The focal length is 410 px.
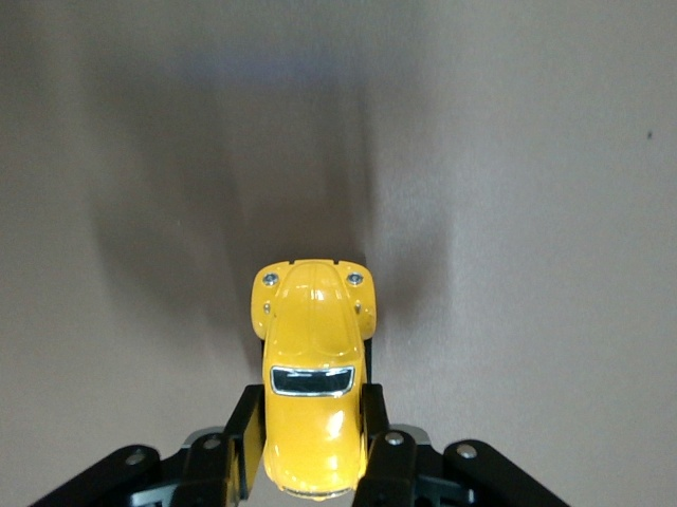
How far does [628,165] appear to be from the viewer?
5.80 inches

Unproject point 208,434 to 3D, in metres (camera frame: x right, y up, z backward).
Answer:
(-0.039, -0.052, -0.119)

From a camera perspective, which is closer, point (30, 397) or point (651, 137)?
point (651, 137)

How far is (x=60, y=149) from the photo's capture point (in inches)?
5.79

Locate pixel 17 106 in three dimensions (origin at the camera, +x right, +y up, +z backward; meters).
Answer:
(-0.114, 0.053, -0.143)

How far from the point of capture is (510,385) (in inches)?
6.68

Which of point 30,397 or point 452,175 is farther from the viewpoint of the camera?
point 30,397

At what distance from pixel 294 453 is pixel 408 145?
11.2cm

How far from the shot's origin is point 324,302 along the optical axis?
0.457 ft

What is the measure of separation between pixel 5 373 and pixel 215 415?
0.290ft

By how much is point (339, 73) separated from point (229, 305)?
9.6 centimetres

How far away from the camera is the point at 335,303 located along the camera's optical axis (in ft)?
0.459

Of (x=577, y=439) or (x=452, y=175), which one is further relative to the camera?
(x=577, y=439)

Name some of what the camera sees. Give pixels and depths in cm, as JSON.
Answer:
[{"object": "yellow beetle car", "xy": [310, 370], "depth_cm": 13.3}]

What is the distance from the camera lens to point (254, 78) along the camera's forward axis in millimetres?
141

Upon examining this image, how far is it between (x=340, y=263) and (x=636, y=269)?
0.115m

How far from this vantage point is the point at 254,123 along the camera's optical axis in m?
0.145

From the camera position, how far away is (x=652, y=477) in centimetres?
18.1
